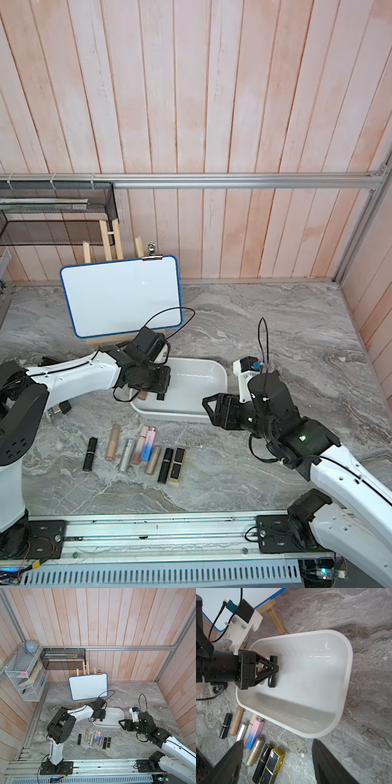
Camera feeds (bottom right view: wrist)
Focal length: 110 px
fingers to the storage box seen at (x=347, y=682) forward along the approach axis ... 7.0 cm
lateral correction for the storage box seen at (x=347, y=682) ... right
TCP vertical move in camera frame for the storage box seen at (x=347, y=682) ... up
